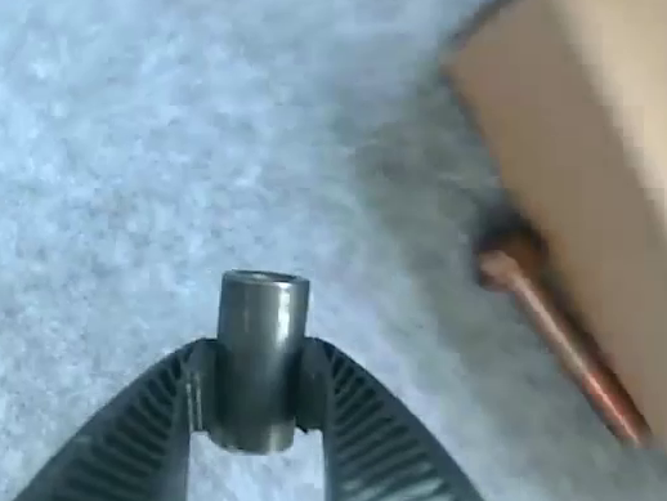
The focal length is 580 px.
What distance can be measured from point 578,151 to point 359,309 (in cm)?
7.5

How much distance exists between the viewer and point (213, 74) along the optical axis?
0.164m

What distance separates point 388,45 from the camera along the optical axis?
168 millimetres

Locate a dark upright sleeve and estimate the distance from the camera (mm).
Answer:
[260,347], 117 mm

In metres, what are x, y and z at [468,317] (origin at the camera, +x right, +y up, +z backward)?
(0.040, -0.020, -0.174)

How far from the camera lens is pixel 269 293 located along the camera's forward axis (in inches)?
4.60

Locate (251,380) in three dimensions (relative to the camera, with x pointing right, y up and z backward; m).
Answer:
(-0.016, -0.026, -0.116)

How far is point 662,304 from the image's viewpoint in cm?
12.6

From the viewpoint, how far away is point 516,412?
0.579 ft

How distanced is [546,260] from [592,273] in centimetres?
2.4

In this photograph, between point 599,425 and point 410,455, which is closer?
point 410,455

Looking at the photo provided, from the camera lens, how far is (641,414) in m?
0.173

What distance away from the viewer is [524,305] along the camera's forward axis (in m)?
0.166

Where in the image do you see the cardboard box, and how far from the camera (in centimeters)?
(623,160), 11.1 centimeters

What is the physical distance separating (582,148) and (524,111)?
0.020 metres

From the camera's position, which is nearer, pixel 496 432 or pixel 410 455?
pixel 410 455

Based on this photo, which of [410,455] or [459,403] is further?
[459,403]

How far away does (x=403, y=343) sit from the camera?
0.173 metres

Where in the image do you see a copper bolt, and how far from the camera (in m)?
(562, 339), 0.168 m
